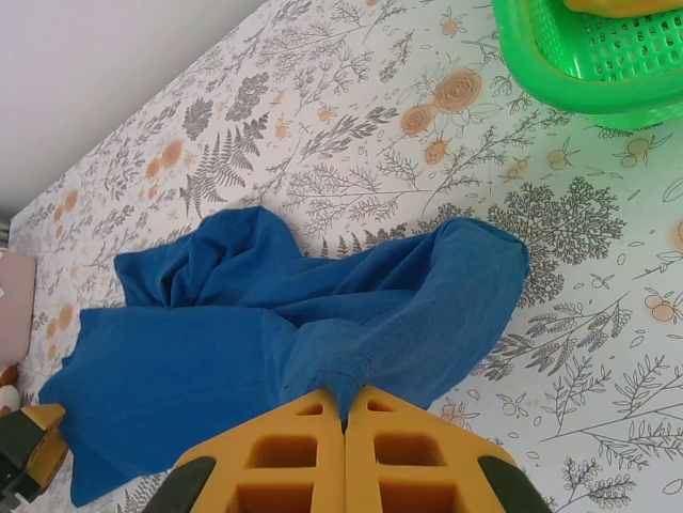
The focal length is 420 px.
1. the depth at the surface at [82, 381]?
466 mm, roughly.
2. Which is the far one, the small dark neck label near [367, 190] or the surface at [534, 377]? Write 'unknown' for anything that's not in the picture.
unknown
